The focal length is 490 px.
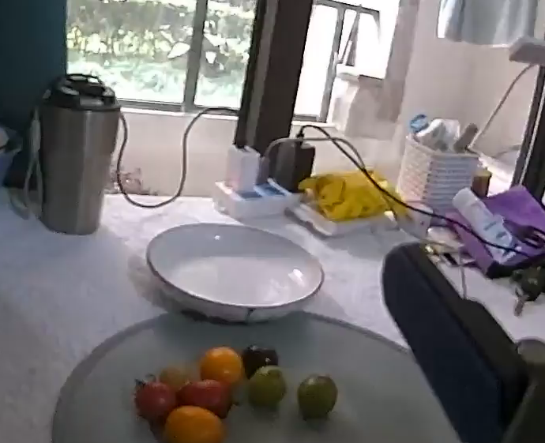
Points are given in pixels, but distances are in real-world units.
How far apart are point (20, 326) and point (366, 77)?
2250 millimetres

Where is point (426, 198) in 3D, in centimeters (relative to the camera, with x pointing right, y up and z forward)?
(23.6, 2.6, 71.7)

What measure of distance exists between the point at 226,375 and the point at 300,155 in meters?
0.409

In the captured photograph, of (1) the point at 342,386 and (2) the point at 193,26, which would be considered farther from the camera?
(2) the point at 193,26

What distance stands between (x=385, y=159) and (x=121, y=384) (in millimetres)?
2315

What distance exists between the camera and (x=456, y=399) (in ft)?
0.299

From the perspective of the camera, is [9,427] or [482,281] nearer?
[9,427]

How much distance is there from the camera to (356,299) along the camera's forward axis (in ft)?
1.703

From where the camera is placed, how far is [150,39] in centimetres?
194.7

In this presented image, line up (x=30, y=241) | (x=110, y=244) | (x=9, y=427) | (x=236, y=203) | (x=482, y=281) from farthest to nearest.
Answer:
(x=236, y=203), (x=482, y=281), (x=110, y=244), (x=30, y=241), (x=9, y=427)

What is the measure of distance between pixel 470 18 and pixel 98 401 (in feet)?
6.285

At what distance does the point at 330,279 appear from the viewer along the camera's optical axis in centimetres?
54.9

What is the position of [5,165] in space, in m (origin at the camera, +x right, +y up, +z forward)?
(-0.298, 0.054, 0.484)

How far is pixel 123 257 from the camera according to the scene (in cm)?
50.0

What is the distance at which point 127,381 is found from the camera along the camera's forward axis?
1.102 ft

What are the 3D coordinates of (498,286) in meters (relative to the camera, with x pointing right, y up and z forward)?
(0.293, -0.096, 0.579)

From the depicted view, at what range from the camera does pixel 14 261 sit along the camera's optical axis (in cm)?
42.9

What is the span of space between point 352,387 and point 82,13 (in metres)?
1.862

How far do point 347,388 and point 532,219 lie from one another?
0.479 meters

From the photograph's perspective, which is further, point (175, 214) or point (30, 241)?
point (175, 214)

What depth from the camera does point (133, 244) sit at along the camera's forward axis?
1.742ft

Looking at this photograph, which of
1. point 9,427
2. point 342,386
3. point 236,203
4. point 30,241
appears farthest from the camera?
point 236,203

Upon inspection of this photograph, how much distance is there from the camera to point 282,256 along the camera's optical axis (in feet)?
1.788
